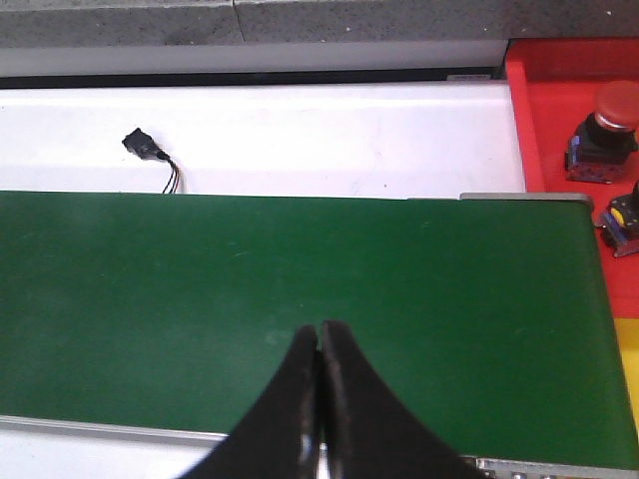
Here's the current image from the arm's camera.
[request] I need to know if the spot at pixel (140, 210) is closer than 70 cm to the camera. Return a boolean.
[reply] True
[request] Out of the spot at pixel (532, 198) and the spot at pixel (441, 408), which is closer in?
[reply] spot at pixel (441, 408)
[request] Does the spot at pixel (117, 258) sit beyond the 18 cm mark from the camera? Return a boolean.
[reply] True
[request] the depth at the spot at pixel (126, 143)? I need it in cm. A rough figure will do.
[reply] 43
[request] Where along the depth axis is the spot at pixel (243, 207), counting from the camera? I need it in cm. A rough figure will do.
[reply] 31
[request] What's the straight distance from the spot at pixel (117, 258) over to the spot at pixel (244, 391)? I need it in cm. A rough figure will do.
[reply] 12
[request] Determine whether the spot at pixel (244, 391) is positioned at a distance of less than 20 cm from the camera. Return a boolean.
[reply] False
